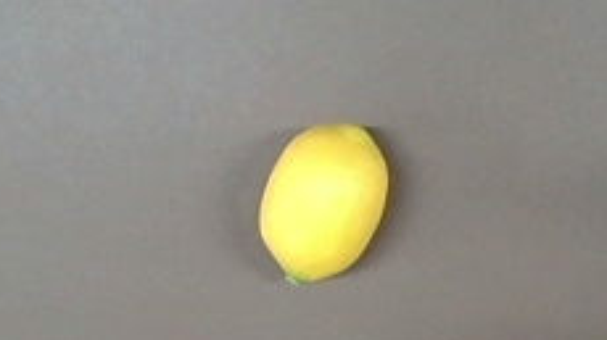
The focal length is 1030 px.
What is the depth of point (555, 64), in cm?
55.7
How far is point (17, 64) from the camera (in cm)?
56.6
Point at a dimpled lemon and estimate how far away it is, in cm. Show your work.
Pixel: (323, 201)
Opposite edges: (323, 125), (323, 278)
Apparent span = 278 - 125 = 153 px
Physical span ~ 8.0 cm
Distance = focal length * physical span / apparent span = 1030 * 8.0 / 153 = 53.9 cm
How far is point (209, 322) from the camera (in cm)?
59.5
